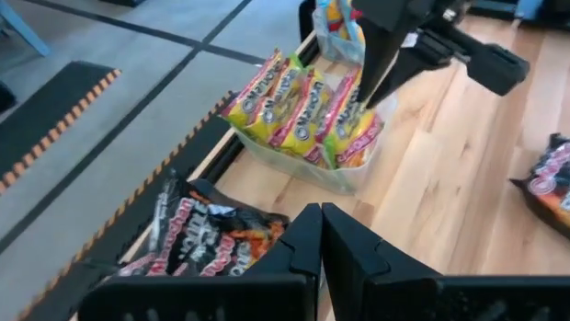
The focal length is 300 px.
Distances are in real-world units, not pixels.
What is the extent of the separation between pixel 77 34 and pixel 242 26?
1.362 meters

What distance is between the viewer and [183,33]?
2.126 m

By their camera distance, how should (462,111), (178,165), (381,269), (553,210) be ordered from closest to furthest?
(381,269)
(553,210)
(462,111)
(178,165)

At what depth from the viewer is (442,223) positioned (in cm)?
36.5

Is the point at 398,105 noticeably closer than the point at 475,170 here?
No

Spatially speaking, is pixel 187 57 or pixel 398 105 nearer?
pixel 398 105

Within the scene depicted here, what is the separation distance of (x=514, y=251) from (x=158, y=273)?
39.0cm

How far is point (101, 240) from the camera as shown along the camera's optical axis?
133.0 cm

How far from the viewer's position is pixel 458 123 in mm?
446

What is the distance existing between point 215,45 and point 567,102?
6.277 ft

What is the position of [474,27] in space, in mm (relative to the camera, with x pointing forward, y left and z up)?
(569, -369, 259)

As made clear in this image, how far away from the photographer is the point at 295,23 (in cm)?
197.8

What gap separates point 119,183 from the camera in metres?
1.499

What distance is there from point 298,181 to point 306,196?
27 mm

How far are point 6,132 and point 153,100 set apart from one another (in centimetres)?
89.3

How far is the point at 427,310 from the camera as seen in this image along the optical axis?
0.037 m

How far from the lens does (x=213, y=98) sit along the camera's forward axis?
1.717 m

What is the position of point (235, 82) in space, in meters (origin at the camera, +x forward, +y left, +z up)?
(1.762, 0.289, 0.459)

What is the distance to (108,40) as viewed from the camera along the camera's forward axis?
7.345 ft

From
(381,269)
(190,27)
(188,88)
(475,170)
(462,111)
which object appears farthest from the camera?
(190,27)

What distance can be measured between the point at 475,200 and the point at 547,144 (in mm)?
142

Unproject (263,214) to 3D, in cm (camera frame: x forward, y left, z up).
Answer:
(33.4, 2.4, -6.1)
